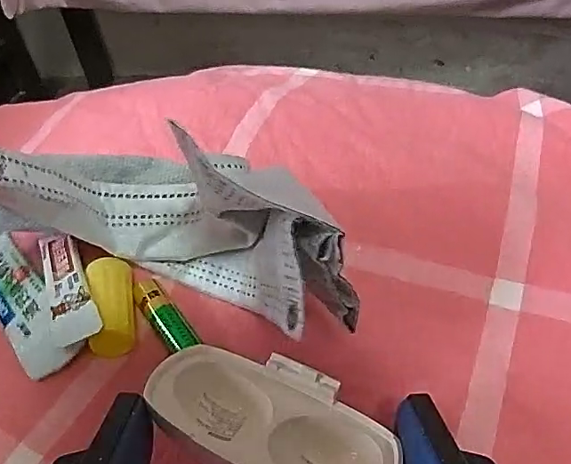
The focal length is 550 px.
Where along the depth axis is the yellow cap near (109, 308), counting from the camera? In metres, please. roughly 0.154 metres
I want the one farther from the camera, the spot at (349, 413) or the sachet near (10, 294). the sachet near (10, 294)
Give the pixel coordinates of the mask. (183, 214)
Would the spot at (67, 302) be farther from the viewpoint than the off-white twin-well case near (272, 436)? yes
